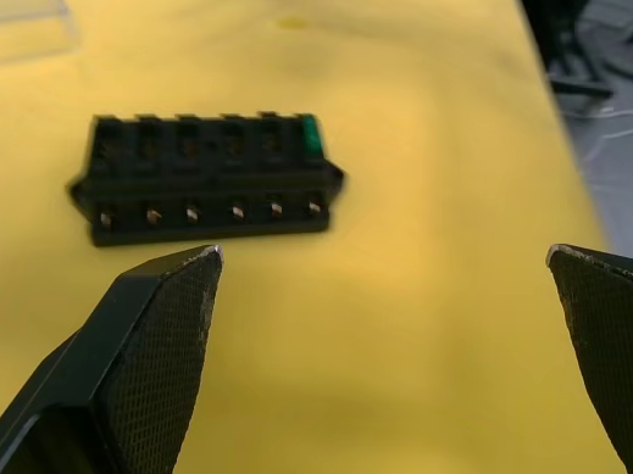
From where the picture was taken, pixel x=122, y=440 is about 0.062 m away.
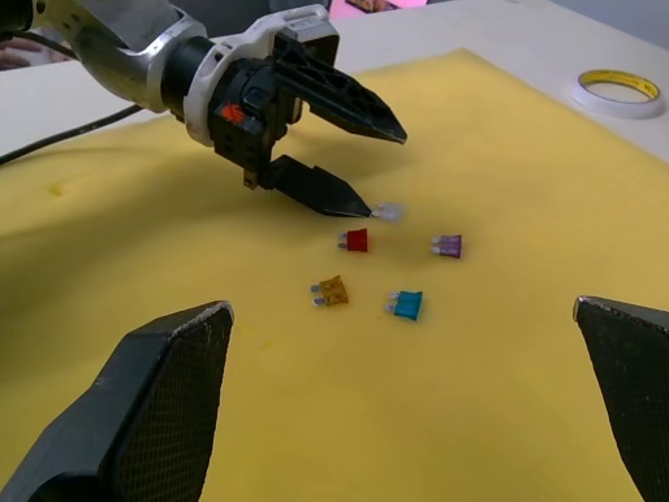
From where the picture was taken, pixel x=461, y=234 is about 0.323 m away.
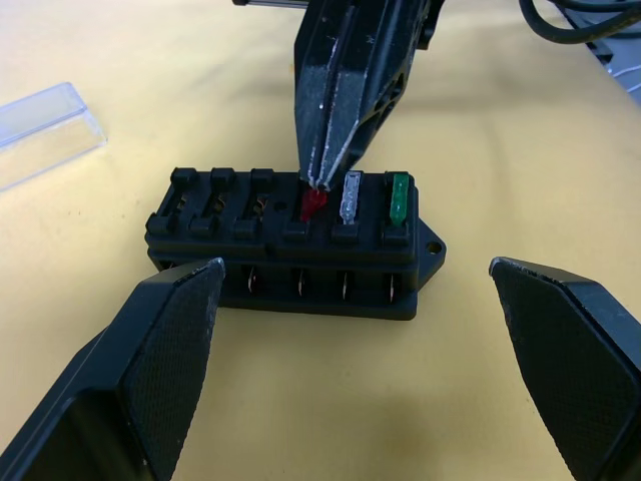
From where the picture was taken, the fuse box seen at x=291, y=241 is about 0.126 m away.
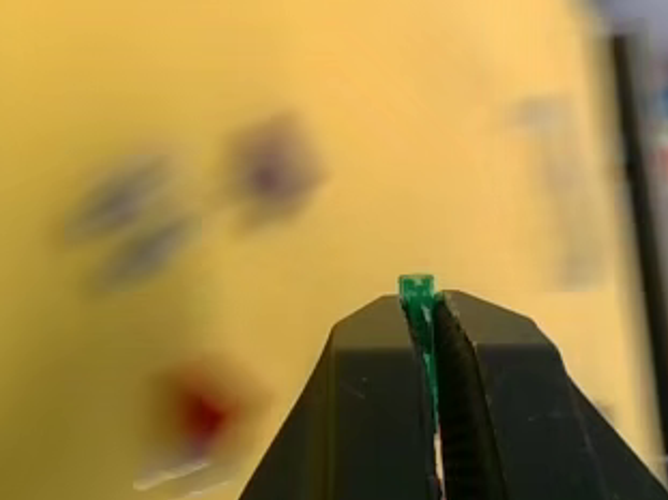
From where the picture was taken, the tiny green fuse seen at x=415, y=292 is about 0.105 m away.
